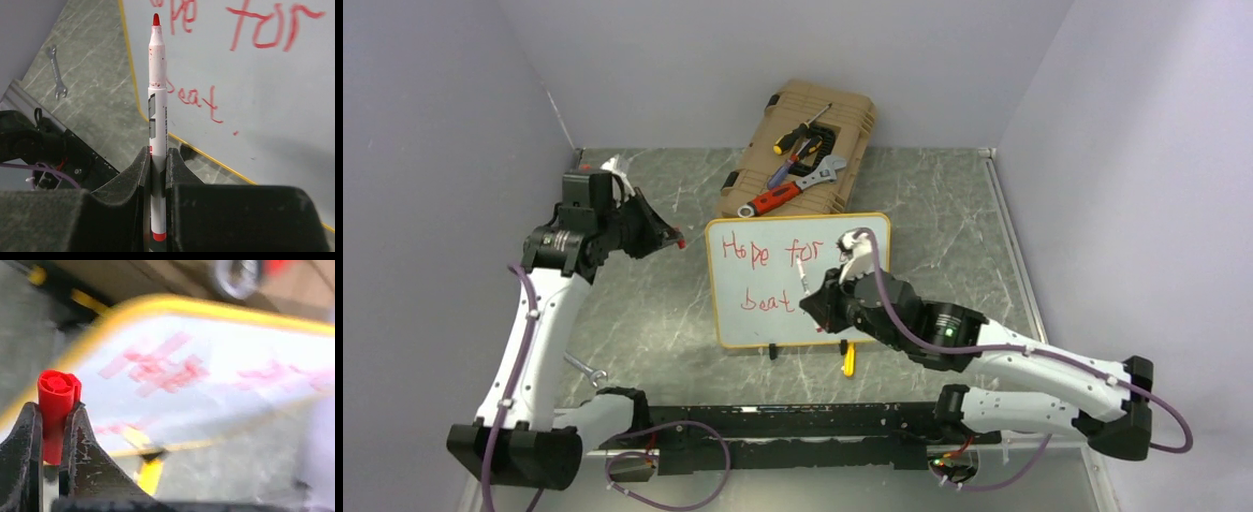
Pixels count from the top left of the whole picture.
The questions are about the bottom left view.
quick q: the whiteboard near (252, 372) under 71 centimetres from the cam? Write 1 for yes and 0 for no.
1
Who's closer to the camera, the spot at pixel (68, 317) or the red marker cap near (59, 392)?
The red marker cap near (59, 392).
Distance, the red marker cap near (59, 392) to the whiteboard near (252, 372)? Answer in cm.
22.6 centimetres.
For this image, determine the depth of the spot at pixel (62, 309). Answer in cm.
42.4 centimetres.
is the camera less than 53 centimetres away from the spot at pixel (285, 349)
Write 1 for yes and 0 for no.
1
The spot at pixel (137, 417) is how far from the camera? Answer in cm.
36.0 centimetres.
